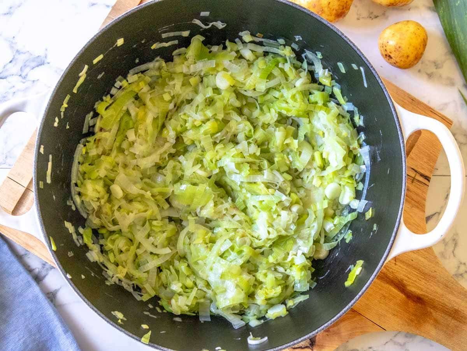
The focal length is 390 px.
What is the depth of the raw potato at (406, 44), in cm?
35.7
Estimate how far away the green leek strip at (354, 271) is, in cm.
31.8
